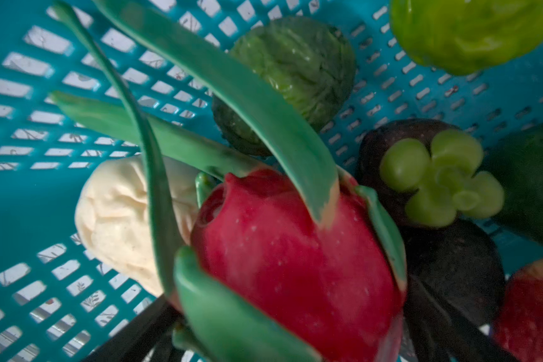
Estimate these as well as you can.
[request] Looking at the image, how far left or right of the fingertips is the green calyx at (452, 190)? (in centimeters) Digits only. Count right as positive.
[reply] +6.3
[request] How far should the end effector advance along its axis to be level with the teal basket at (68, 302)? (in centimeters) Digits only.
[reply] 0.7
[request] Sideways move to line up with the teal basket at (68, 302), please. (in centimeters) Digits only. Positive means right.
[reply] -12.3
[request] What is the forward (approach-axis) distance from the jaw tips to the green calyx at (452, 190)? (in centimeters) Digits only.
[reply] 1.3
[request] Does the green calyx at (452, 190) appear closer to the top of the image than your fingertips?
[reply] yes
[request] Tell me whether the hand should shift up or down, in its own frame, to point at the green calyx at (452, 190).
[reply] up
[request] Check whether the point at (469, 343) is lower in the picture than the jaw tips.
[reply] yes
